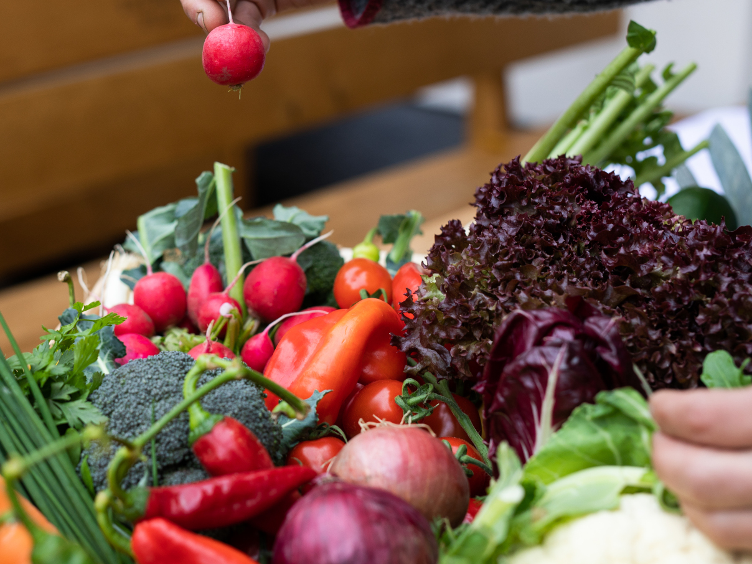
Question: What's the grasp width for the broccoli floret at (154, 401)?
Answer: 9.6 cm

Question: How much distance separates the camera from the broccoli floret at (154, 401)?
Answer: 87.7 cm

